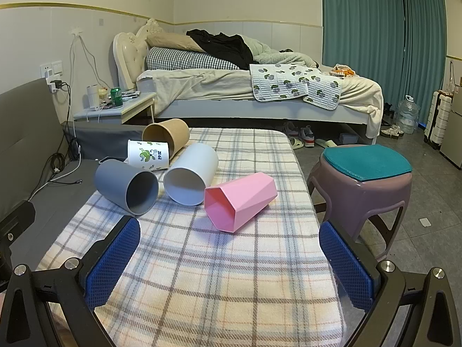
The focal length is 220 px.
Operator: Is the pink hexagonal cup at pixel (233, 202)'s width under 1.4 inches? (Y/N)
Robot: N
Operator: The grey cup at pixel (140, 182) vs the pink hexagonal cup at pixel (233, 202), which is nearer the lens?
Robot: The nearer one is the pink hexagonal cup.
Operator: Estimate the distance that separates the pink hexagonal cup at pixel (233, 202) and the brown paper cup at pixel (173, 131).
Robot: They're about 9.9 inches apart.
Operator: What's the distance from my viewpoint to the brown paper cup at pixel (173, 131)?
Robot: That's 17.6 inches.
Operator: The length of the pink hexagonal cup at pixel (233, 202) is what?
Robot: Best guess, 4.3 inches.
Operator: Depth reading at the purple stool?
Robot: Roughly 18.4 inches.
